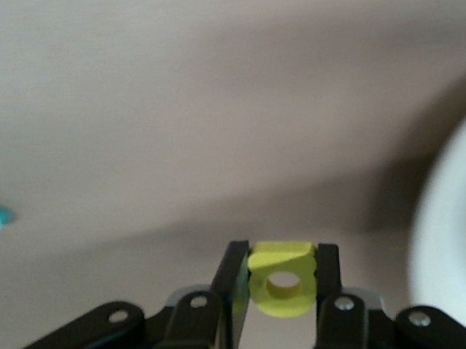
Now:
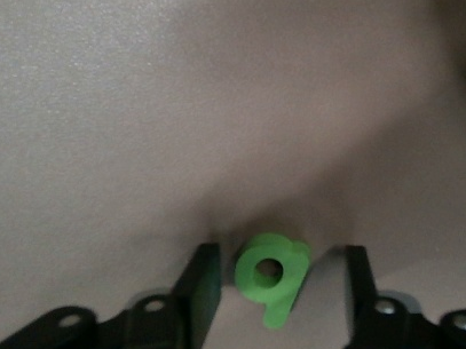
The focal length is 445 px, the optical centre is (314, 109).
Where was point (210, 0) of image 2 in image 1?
[231, 181]
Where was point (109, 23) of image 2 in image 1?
[158, 173]
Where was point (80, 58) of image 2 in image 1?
[129, 188]
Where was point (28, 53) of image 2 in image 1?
[94, 172]
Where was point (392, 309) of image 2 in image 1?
on the gripper
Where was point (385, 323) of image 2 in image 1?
on the gripper
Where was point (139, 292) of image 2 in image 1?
hidden
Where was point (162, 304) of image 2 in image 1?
on the gripper
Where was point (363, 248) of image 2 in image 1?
on the gripper
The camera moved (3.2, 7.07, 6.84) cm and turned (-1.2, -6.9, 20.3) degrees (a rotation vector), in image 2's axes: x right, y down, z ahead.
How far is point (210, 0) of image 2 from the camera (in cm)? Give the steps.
Match in image 1: (231, 181)
Lens distortion: small
Without the rotation = (231, 181) rotated by (1.2, 6.9, -20.3) degrees = (312, 185)
Shift in y = 185 - 0 = 185 px
Pixels from centre = 185 - 109 = 76 px
Depth = (focal length * move down - pixels from centre * move ahead) / shift = (445 * 7.07 - 76 * 6.84) / 185 = (3146.15 - 519.84) / 185 = 2626.31 / 185 = 14.2 cm
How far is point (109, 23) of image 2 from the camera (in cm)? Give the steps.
Match in image 1: (158, 173)
Lens distortion: small
Without the rotation = (158, 173) rotated by (1.2, 6.9, -20.3) degrees = (244, 201)
Shift in y = 201 - 23 = 178 px
Pixels from centre = 201 - 109 = 92 px
Depth = (focal length * move down - pixels from centre * move ahead) / shift = (445 * 7.07 - 92 * 6.84) / 178 = (3146.15 - 629.28) / 178 = 2516.87 / 178 = 14.1 cm
